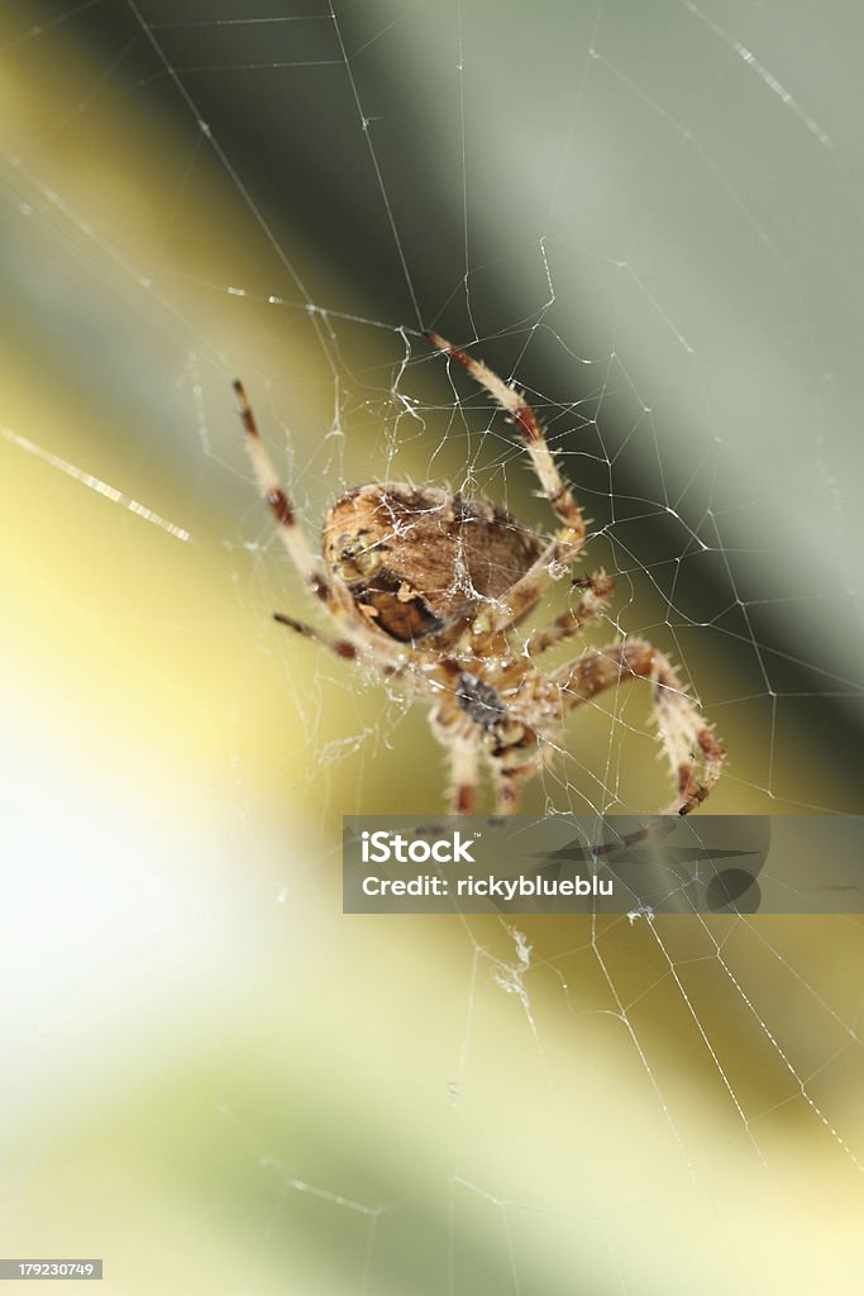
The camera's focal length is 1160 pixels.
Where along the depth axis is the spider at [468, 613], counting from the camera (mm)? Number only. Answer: 52
